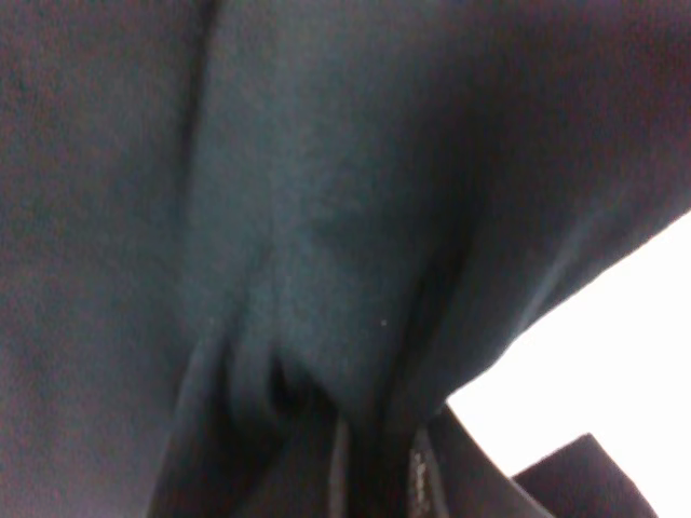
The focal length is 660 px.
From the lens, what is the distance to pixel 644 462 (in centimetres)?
29.8

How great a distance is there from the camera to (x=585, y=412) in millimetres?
271

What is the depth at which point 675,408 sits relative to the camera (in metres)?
0.29

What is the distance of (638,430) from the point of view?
11.32 inches

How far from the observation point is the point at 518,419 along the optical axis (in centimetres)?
25.9
